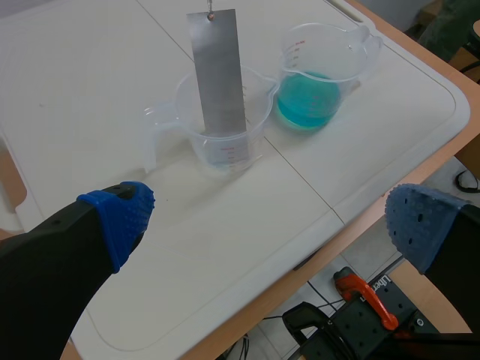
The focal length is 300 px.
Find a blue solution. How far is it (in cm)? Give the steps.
Location: (309, 101)
Opposite edges: (278, 95), (336, 110)
Apparent size = √((336 - 278)² + (110 - 95)²) = 60 px
Physical size ≈ 7.1 cm
Depth = focal length · physical size / apparent size = 300 · 7.1 / 60 = 35.5 cm
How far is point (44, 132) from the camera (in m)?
0.349
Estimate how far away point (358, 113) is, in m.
0.381
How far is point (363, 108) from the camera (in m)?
0.385
